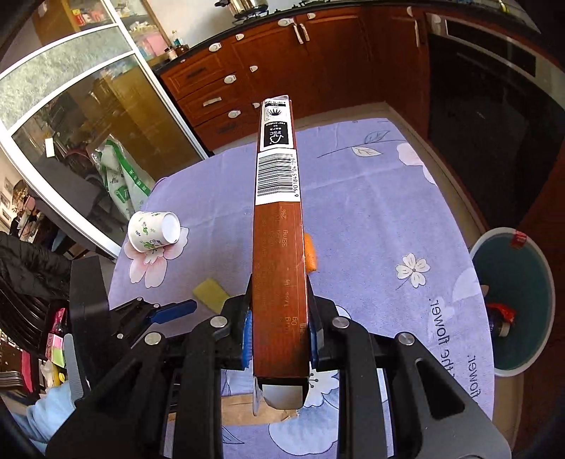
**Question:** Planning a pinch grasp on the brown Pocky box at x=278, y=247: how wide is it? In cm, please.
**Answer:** The brown Pocky box at x=278, y=247: about 2.3 cm.

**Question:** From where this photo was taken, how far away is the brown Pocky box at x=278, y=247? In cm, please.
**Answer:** Its depth is about 9.8 cm.

